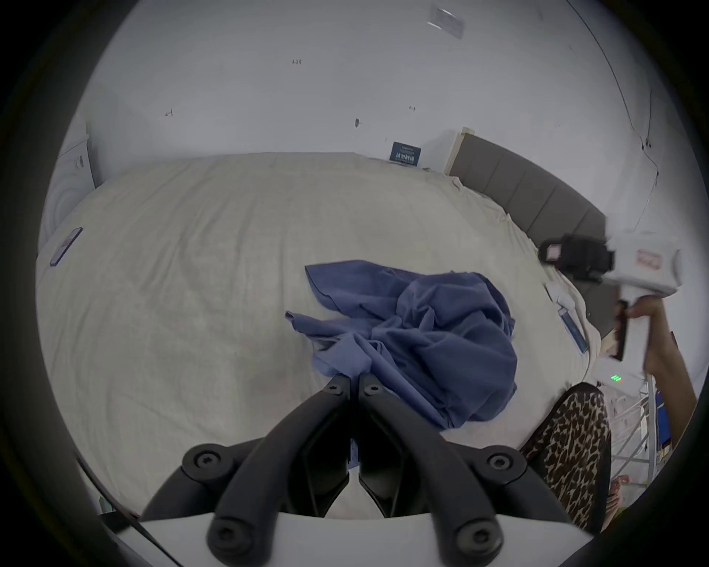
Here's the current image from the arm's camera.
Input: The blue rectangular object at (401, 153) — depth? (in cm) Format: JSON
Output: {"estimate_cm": 101.5}
